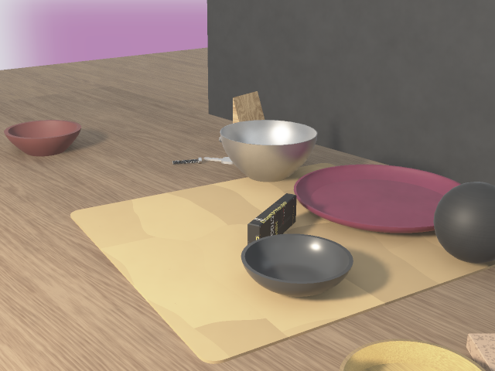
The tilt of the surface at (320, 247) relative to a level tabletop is 61°.
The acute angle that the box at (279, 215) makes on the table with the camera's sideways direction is 64°.
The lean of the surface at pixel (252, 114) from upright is 19°.
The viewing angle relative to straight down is 70°.
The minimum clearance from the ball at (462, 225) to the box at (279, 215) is 13 centimeters.
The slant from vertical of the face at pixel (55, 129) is 35°.
